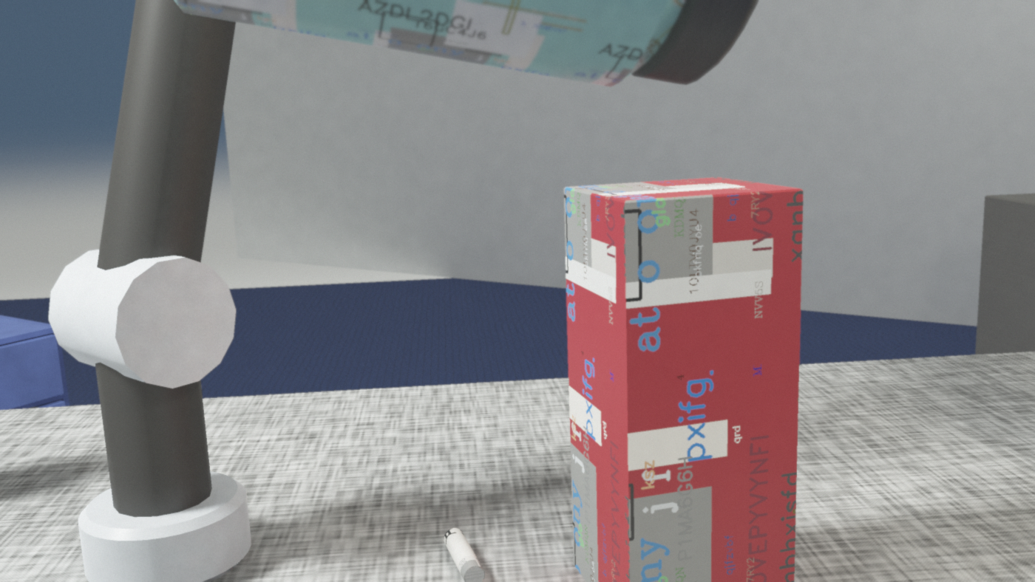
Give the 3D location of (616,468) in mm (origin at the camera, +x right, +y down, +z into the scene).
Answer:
(42, 74, 399)

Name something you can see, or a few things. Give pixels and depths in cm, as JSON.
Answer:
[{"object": "battery", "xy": [463, 556], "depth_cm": 46.2}]

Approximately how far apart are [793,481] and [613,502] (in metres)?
0.079

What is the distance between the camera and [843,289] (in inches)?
155.22

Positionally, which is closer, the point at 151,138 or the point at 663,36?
the point at 663,36

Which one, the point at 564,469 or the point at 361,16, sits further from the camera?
the point at 564,469

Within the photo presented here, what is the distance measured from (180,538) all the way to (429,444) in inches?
8.57

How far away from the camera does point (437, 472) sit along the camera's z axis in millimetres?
595

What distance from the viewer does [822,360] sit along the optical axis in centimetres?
329.6

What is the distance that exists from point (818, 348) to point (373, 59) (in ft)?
9.504

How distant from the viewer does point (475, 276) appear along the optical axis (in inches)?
197.16

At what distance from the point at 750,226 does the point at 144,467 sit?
30.2 cm

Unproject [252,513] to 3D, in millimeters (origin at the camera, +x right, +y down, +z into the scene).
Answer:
(-151, 127, 544)

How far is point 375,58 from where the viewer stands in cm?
512.0

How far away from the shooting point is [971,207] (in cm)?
361.6

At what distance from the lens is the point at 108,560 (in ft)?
1.472

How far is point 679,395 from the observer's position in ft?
1.271

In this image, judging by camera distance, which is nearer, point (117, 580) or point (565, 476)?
point (117, 580)
